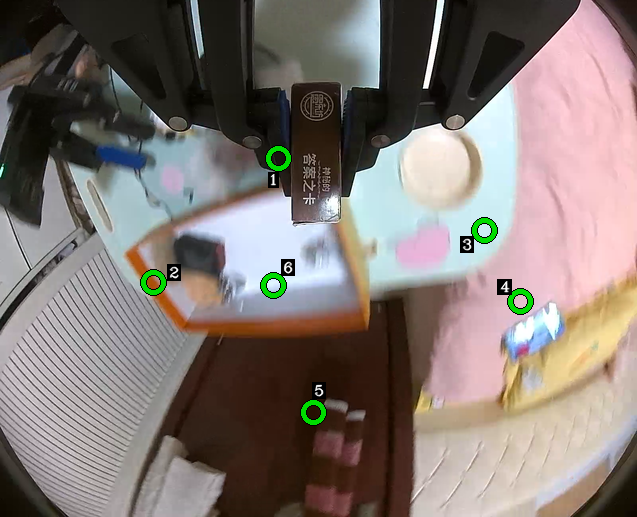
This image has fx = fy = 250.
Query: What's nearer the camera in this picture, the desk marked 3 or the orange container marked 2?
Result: I'd say the desk.
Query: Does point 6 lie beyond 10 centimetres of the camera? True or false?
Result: true
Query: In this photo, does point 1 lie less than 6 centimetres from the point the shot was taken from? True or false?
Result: false
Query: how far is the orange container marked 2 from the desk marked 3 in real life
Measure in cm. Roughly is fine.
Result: I'd say 38 centimetres.
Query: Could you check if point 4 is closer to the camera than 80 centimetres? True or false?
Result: true
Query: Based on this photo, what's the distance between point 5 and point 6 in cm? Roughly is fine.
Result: Around 57 centimetres, point to point.
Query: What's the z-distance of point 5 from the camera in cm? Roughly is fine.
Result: About 62 centimetres from the camera.
